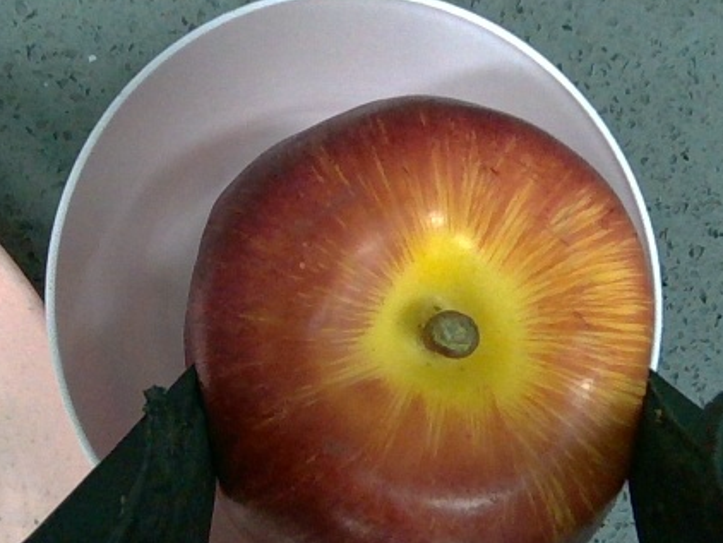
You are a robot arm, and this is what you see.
The camera sees the spot at (708, 312) at a depth of 194 millimeters.
From where the picture was taken, the spot at (187, 340) is about 95 millimeters away.
The camera sees the spot at (91, 88) at a depth of 161 millimeters.
The camera is separated from the spot at (415, 490) by 84 millimeters.
From where the picture was taken, the spot at (352, 53) is about 142 millimeters away.
The spot at (708, 312) and the spot at (352, 53) sit about 126 millimeters from each other.
The spot at (292, 235) sits 89 millimeters from the camera.
